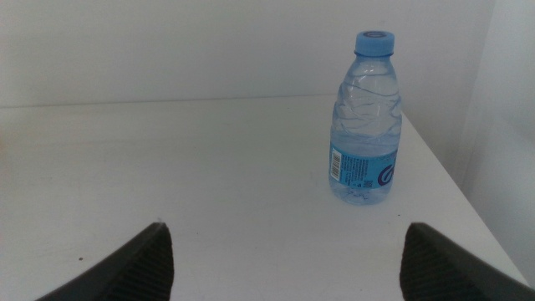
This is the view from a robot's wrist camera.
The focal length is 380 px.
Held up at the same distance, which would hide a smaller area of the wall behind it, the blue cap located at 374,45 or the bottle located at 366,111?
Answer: the blue cap
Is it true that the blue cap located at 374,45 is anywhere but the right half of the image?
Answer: no
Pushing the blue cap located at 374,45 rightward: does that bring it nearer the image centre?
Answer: no
